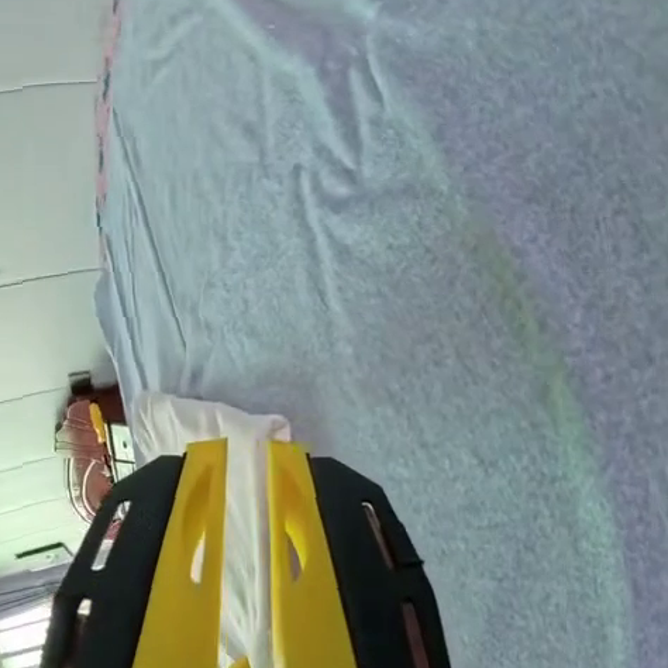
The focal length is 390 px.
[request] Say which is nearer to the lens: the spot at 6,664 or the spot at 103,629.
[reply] spot at 103,629
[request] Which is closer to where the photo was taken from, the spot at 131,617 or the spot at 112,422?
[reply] spot at 131,617
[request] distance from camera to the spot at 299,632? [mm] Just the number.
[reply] 54
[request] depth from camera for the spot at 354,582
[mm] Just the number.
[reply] 66
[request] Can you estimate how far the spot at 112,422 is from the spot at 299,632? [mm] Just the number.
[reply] 1524
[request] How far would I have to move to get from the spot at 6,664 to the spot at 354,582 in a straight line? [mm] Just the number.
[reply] 3968
